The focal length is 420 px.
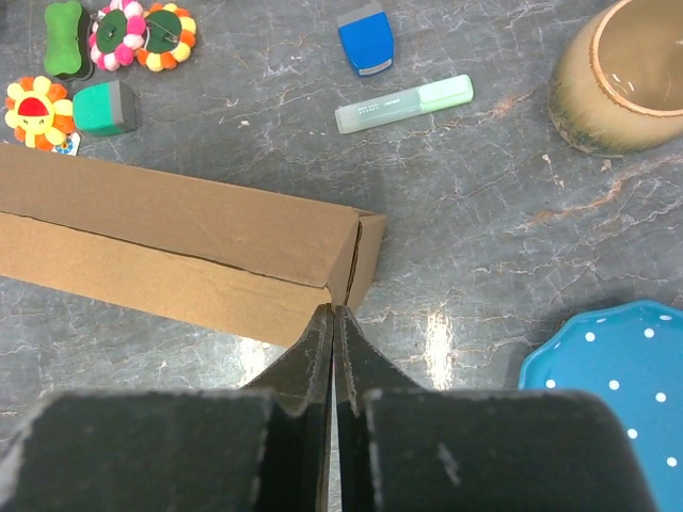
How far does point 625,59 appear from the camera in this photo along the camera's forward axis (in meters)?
0.32

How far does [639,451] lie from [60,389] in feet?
1.64

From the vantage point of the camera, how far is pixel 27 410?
394 millimetres

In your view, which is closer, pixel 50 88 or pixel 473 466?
pixel 473 466

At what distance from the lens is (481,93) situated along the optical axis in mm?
359

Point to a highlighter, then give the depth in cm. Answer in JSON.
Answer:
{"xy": [403, 104], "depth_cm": 35.3}

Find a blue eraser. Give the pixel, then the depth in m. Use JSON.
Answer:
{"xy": [365, 41], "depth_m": 0.355}

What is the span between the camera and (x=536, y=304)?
0.34 m

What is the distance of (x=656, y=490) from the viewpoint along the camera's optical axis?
311 mm

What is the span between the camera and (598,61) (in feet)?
0.86

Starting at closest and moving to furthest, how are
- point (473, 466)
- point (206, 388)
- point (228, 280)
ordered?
point (473, 466)
point (228, 280)
point (206, 388)

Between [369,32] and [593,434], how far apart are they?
38.2 centimetres

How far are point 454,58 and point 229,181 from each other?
228 mm

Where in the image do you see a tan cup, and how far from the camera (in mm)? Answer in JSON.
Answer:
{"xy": [630, 74], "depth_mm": 326}

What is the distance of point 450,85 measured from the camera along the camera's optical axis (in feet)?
1.14

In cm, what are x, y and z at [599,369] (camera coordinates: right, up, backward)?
(20.2, -8.8, -32.2)

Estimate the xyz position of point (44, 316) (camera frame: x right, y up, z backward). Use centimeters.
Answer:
(-28.5, -5.7, -39.9)

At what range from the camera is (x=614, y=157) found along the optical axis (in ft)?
1.01

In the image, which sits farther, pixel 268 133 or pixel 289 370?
pixel 268 133

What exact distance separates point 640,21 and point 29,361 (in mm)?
584
